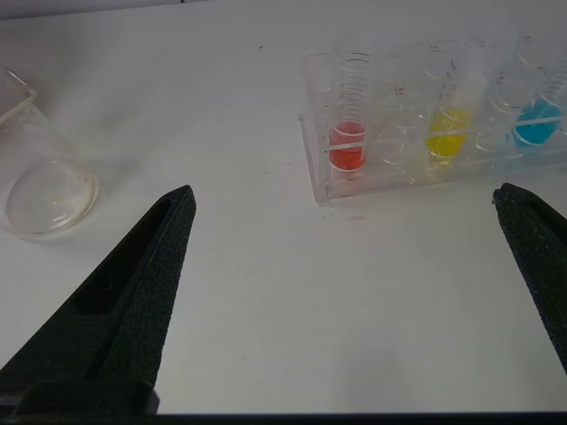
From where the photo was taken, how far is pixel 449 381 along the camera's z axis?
24.1cm

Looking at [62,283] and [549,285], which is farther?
[62,283]

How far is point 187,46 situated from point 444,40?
25.8 centimetres

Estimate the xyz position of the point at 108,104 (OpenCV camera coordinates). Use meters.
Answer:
(-0.157, -0.098, 0.357)

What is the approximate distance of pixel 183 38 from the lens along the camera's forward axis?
15.27 inches

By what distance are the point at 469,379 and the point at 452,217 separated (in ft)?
0.386

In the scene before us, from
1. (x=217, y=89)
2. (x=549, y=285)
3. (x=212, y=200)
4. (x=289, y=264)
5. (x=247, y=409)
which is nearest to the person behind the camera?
(x=549, y=285)

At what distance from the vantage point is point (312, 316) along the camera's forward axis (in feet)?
0.872

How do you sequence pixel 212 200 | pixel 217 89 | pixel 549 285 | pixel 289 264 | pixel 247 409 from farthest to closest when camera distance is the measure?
pixel 217 89, pixel 212 200, pixel 289 264, pixel 247 409, pixel 549 285

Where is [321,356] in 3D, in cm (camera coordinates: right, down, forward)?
(2.6, 9.6, 25.4)

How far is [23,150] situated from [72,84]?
0.092 metres

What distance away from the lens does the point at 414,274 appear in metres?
0.273

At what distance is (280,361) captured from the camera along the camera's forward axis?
0.255 metres

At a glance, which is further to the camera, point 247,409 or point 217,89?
point 217,89

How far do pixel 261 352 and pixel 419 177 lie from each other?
0.598 feet

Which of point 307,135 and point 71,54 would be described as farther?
point 71,54

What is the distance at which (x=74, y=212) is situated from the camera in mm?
308

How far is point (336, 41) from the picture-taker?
1.231ft

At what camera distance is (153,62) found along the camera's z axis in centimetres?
37.6

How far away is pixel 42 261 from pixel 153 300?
256 millimetres

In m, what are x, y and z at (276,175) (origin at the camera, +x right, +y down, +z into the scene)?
(-0.005, -0.030, 0.315)

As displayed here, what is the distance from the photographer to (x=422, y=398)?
0.238 m
